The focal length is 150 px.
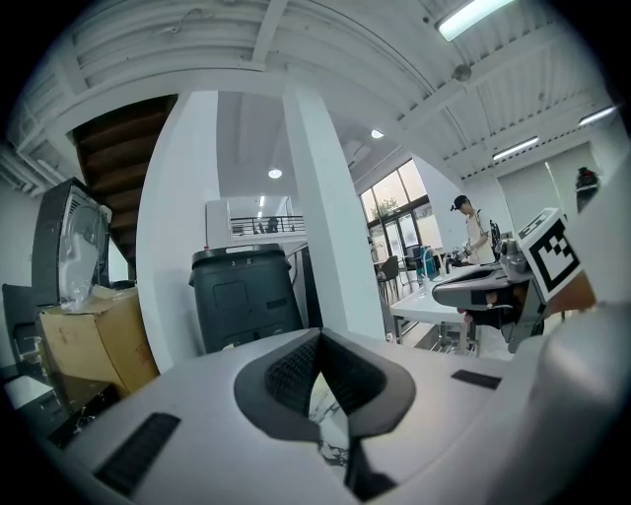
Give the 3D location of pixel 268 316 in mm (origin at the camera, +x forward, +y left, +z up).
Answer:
(717, 250, -324)

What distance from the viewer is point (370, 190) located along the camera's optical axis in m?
5.986

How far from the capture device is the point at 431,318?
656 millimetres

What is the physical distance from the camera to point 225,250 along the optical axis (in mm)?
634

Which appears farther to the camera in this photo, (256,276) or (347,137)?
(347,137)

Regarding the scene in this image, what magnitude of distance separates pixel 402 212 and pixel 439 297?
579.3 centimetres

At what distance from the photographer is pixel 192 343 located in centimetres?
67.1

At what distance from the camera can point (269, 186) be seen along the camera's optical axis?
5.163m

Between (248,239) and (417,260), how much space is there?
531.9 cm

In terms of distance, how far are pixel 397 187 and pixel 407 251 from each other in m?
2.421

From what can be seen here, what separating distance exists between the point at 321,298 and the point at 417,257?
405.9 centimetres

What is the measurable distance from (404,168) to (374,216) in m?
2.255

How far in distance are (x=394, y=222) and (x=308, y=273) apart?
208.84 inches

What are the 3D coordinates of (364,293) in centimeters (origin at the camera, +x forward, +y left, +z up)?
(61.9, -20.5, -17.4)

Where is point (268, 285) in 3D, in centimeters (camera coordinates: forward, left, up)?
(75.2, 25.4, -16.9)

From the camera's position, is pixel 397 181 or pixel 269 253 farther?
pixel 397 181

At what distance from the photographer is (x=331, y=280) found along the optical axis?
2.047 ft

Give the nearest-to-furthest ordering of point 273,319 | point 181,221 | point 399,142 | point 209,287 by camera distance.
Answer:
point 209,287 < point 273,319 < point 181,221 < point 399,142

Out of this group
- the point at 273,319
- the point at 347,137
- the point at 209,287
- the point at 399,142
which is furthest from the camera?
the point at 347,137

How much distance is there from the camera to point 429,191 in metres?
3.869

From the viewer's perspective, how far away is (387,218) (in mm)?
5423

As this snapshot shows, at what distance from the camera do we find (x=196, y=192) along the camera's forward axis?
1182 mm

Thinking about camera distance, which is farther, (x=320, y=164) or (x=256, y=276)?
(x=256, y=276)
